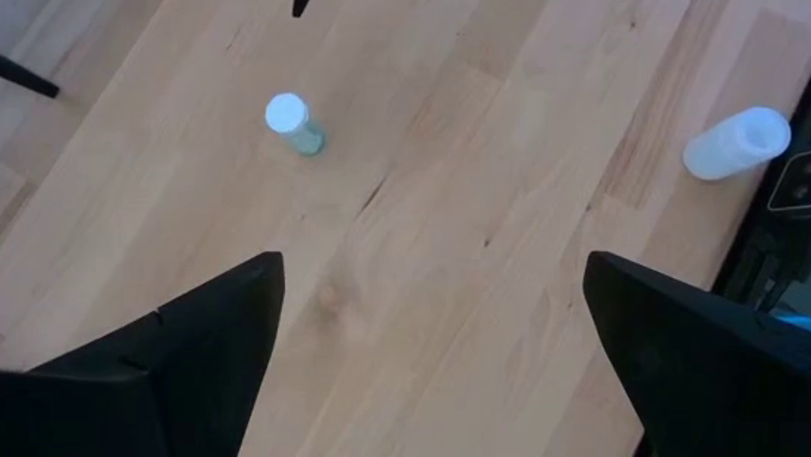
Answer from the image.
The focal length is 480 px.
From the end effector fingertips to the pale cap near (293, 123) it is 0.218 meters.
